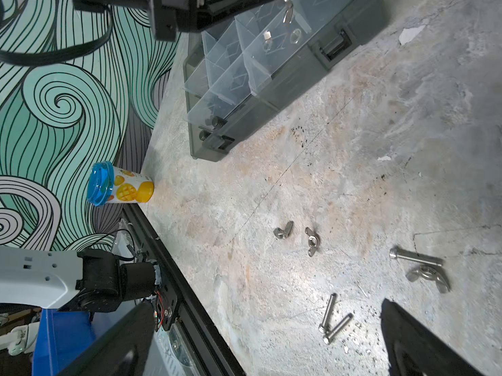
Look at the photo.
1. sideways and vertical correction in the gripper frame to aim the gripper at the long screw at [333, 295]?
7.1 centimetres to the right / 10.3 centimetres down
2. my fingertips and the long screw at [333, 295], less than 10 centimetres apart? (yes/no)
no
